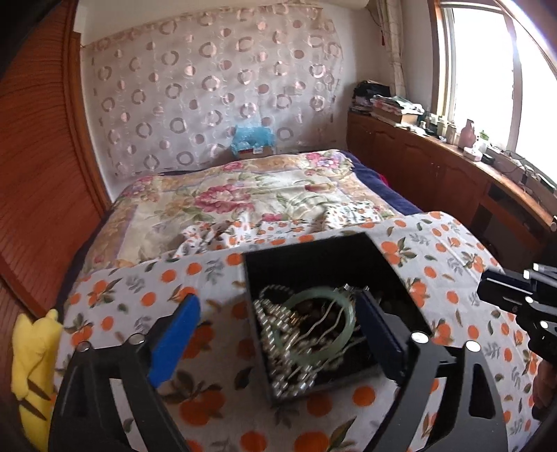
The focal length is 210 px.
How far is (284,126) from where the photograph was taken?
70.20 inches

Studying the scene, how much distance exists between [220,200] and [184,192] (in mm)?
252

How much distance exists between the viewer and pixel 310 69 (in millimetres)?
1456

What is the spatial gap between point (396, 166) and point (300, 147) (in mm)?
912

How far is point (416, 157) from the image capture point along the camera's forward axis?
47.46 inches

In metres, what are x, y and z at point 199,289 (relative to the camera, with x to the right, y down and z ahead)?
(-0.089, 0.060, 0.227)

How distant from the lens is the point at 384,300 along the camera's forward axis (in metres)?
0.173

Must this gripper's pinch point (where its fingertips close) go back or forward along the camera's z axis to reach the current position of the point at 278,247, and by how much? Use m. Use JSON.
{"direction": "forward", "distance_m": 0.061}

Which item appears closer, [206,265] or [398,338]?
[398,338]

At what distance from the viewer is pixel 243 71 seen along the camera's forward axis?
1.390 meters

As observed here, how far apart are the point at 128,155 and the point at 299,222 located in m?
1.763

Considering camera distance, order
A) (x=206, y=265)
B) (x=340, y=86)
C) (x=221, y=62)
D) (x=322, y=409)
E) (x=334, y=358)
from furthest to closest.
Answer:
(x=340, y=86) → (x=221, y=62) → (x=206, y=265) → (x=334, y=358) → (x=322, y=409)

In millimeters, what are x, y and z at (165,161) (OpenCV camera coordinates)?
(-1024, -686, 1678)

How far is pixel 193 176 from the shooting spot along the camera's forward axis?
1.155 meters

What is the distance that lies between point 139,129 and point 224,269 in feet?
6.241

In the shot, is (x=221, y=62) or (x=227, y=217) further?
(x=221, y=62)

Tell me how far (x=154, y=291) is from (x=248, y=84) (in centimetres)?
186.2

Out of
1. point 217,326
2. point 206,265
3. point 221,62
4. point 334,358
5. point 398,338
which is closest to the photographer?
point 398,338

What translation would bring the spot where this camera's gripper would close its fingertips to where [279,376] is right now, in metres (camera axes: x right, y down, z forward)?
(0.001, 0.075, 0.012)

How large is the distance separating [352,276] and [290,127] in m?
1.894

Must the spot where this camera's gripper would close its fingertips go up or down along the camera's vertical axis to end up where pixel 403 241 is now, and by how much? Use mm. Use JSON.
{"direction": "up", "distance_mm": 27}

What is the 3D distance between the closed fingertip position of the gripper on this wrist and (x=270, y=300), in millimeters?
85

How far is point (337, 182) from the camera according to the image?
1046 millimetres

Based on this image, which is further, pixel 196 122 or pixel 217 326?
pixel 196 122

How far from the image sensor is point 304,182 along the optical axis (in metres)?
1.050

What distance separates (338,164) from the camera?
3.955 feet

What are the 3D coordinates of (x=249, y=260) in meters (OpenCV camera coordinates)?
(-0.026, 0.021, 0.190)
